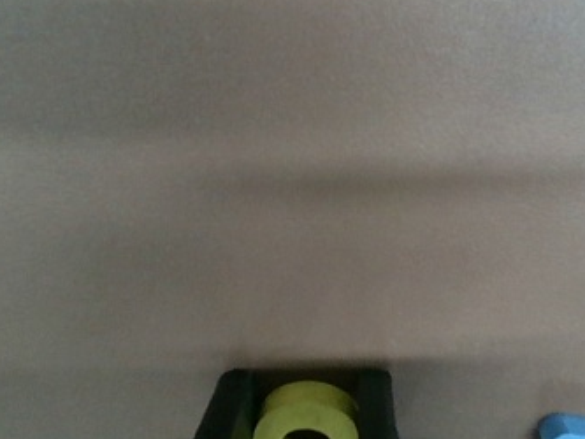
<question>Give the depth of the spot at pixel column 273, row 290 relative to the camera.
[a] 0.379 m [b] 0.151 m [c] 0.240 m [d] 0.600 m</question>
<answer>b</answer>
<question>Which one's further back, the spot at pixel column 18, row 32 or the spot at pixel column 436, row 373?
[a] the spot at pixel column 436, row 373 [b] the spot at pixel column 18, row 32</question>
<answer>a</answer>
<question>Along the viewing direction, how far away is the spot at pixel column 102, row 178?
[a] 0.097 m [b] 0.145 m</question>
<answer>b</answer>
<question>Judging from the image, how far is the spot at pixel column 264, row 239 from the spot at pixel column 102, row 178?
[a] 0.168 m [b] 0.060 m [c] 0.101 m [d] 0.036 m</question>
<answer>d</answer>
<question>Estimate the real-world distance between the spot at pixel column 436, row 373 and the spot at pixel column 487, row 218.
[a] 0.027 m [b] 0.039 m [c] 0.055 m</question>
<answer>b</answer>
